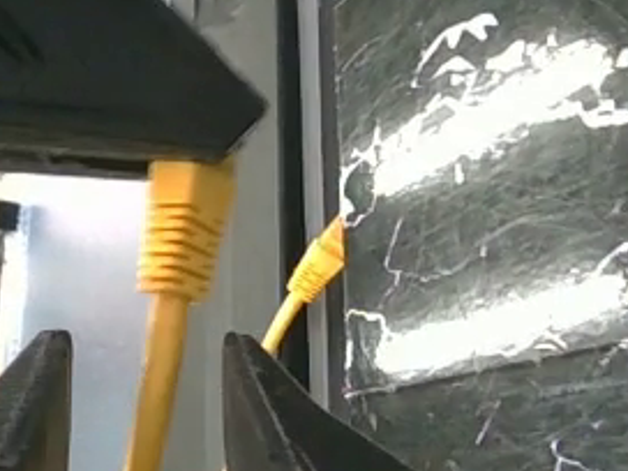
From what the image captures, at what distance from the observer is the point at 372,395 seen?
304mm

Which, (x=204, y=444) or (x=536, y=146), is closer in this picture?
(x=536, y=146)

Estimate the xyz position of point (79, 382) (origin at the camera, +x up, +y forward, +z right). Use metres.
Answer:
(-0.097, 0.580, -0.154)

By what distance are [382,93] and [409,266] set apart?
6.6 centimetres

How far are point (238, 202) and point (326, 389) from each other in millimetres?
113

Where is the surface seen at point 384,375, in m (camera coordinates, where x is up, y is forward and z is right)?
(-0.045, 0.299, 0.022)

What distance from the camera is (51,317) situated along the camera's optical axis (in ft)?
2.188

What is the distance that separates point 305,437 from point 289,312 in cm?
25.4

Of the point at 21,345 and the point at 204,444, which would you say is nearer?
the point at 204,444

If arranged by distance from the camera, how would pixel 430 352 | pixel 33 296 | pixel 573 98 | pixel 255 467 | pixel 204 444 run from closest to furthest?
1. pixel 255 467
2. pixel 573 98
3. pixel 430 352
4. pixel 204 444
5. pixel 33 296

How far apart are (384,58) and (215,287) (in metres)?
0.142

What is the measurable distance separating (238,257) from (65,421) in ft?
0.884

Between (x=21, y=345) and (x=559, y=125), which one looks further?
(x=21, y=345)

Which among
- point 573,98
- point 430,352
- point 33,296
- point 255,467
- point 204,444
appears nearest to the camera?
point 255,467

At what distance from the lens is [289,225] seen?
372 mm

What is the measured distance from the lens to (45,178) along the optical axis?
757 mm

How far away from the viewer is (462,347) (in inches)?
10.61

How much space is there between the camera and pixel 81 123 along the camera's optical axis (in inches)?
5.20

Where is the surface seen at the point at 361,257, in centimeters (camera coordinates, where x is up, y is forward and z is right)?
(-0.8, 32.1, 1.5)

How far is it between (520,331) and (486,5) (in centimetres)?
9.9

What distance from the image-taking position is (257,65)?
41.2cm

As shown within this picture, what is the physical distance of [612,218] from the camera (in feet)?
0.757

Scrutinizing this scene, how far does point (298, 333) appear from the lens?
1.155 feet
